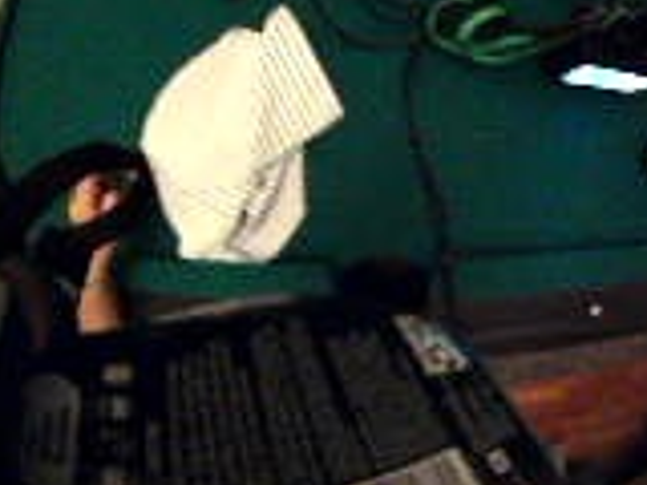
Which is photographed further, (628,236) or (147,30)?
(147,30)

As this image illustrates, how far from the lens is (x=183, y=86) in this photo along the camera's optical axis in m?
0.367

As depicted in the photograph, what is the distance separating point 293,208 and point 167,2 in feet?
1.278

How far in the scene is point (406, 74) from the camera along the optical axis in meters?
0.313

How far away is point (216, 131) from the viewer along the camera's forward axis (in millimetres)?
375

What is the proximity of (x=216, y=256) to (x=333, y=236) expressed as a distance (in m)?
0.169

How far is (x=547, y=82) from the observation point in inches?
10.48

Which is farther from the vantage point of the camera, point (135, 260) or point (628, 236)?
point (135, 260)

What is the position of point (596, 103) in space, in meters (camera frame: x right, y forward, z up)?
(0.327, 0.252, 0.158)

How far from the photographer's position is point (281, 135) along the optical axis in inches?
13.83

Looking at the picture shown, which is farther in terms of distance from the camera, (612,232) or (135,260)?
(135,260)

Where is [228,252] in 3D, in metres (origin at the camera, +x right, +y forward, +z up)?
(-0.131, 0.418, -0.016)

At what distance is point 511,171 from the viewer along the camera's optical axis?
1.007ft

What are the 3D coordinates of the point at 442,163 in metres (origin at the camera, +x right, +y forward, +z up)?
(0.138, 0.330, 0.090)

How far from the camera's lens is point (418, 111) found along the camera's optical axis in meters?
0.323

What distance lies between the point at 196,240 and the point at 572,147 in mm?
508

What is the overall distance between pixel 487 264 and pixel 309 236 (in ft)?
0.723

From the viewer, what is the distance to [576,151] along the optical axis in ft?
0.904

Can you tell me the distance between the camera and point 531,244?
1.048 feet

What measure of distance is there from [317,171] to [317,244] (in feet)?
0.308

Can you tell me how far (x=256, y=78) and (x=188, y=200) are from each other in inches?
7.49
